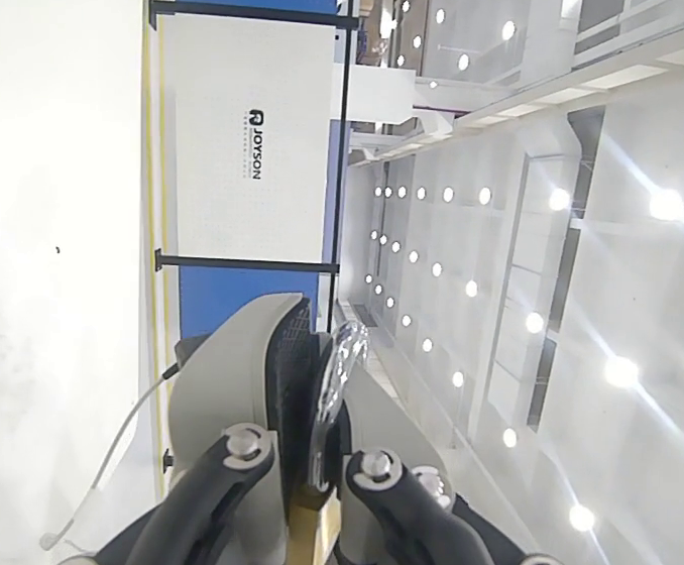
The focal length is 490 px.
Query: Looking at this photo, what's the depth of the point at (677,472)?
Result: 3.20 meters
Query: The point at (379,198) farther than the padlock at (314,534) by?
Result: 6.65 meters
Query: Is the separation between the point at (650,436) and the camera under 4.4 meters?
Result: yes
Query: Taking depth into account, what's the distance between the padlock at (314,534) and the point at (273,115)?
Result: 2.94 meters
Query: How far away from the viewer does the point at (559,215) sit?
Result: 4.52 meters
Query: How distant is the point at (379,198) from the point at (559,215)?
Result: 2.73 meters
